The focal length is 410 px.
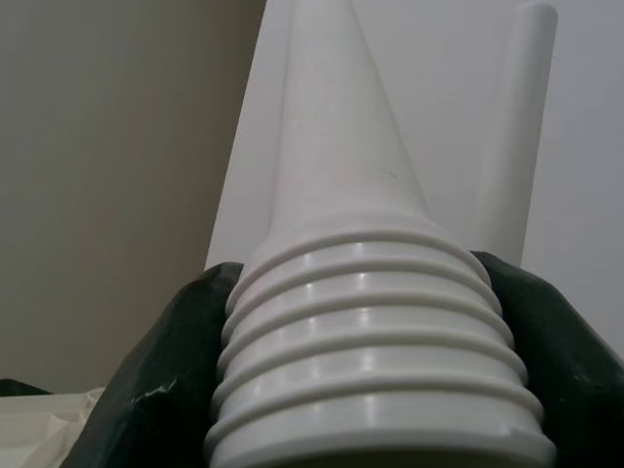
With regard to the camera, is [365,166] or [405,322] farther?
[365,166]

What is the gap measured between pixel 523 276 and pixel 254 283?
0.049 metres

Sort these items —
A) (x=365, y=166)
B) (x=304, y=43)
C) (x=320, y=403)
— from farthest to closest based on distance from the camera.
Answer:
(x=304, y=43) → (x=365, y=166) → (x=320, y=403)

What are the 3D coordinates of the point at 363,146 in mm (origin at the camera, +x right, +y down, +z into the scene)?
(10, -18, 83)

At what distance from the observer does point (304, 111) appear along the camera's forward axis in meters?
0.096

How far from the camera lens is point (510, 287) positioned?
73 mm

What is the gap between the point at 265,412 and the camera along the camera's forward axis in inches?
2.13

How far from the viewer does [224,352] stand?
0.063m

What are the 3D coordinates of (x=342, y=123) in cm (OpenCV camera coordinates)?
(0.7, -2.4, 8.8)

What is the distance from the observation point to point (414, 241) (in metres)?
0.063

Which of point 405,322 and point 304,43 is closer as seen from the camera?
point 405,322

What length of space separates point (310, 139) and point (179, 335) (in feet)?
0.157

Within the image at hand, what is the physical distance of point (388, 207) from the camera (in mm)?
71

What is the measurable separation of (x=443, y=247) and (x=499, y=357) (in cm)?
1.8

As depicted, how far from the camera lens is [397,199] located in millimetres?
74

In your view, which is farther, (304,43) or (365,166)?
(304,43)

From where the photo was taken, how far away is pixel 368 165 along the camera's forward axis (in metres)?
0.079

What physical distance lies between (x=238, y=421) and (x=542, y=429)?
0.046 meters

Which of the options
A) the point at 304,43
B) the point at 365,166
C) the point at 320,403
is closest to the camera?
the point at 320,403

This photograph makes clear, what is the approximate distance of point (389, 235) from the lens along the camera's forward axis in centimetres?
6.2

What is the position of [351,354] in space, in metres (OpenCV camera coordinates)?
(0.005, 0.016, 0.054)
